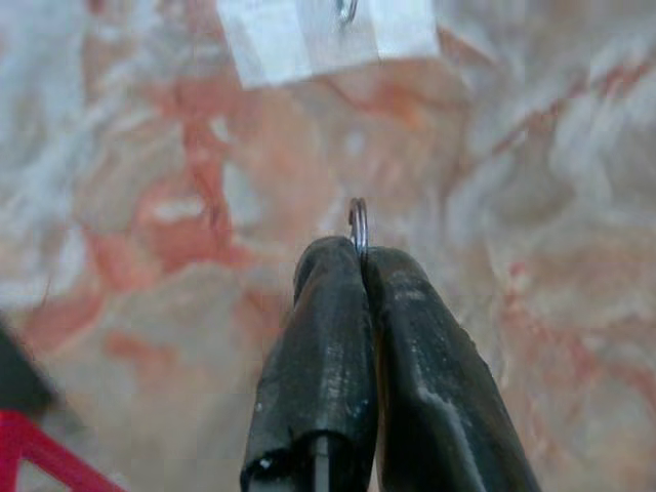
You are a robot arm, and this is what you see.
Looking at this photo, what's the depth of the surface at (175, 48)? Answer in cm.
19.6 cm
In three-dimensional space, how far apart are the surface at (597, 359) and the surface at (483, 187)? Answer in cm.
24.2 cm
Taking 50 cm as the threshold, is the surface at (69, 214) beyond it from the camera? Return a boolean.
False
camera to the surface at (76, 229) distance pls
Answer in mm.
213 mm
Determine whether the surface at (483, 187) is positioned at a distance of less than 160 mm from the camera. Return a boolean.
False
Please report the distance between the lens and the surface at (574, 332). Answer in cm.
36.4 cm
